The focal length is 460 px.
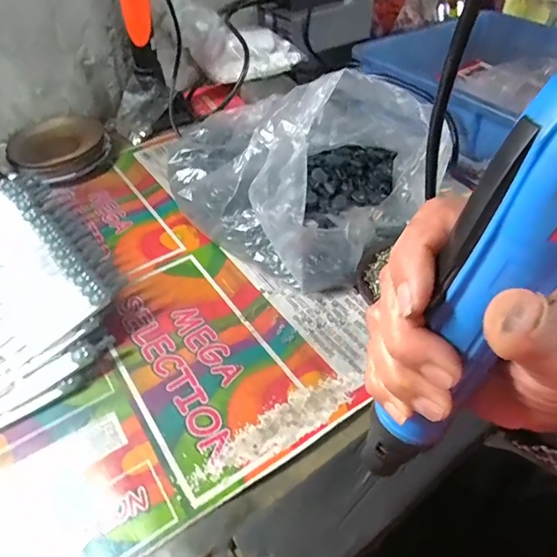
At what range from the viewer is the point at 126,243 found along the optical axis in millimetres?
469

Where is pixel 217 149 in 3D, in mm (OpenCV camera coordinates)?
(-68, -145, 511)

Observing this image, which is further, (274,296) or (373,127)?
(373,127)

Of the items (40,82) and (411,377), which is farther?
(40,82)

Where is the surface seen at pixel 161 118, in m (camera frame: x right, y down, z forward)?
(-0.163, -0.223, 0.636)

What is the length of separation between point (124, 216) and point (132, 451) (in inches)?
10.96

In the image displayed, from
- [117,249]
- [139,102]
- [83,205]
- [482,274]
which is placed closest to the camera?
[482,274]

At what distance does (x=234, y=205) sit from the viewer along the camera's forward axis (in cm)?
42.9

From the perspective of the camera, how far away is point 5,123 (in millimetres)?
595

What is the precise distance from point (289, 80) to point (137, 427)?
564mm

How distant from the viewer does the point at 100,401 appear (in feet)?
1.13

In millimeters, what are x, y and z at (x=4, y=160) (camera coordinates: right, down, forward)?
(-338, -146, 562)

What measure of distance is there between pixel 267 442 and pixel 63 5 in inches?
23.00

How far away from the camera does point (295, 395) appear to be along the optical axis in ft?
1.11

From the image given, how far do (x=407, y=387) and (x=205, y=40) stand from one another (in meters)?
0.60

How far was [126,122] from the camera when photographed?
2.074 feet

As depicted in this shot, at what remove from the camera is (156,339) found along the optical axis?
38.3 centimetres

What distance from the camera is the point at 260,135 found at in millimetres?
430

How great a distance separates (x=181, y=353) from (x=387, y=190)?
287 millimetres

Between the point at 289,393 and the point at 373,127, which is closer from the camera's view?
the point at 289,393

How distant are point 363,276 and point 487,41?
2.175 ft

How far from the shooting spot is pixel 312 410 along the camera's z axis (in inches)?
12.94

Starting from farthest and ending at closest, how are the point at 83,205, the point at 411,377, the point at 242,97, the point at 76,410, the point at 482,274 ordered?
the point at 242,97, the point at 83,205, the point at 76,410, the point at 411,377, the point at 482,274
